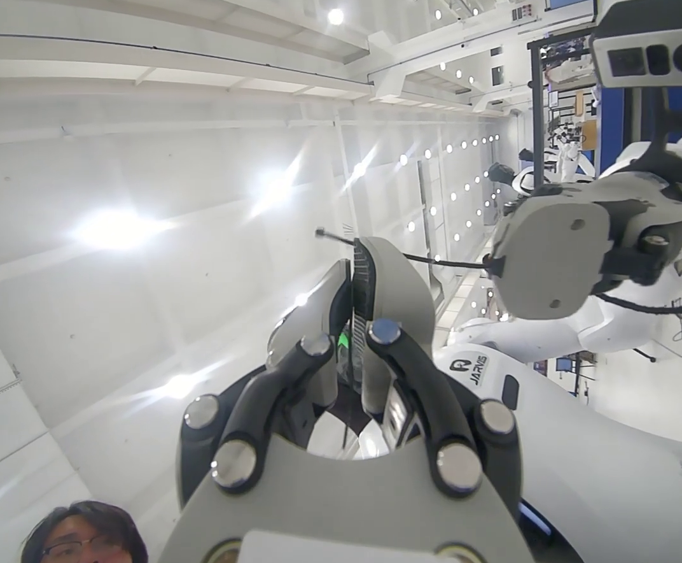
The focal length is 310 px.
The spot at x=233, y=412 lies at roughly 0.07 meters from the camera.
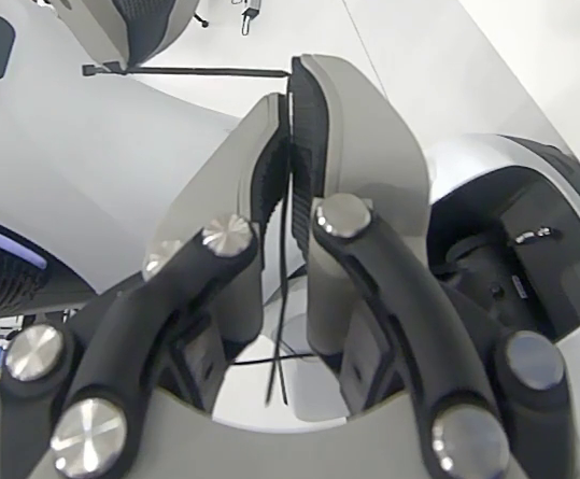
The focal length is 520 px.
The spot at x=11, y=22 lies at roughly 0.38 meters from the camera.
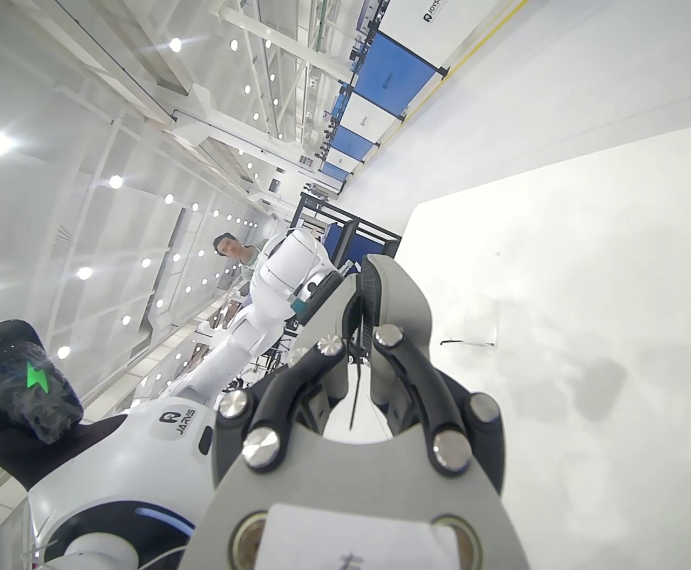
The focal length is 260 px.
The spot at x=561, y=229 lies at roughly 0.41 meters from the camera.
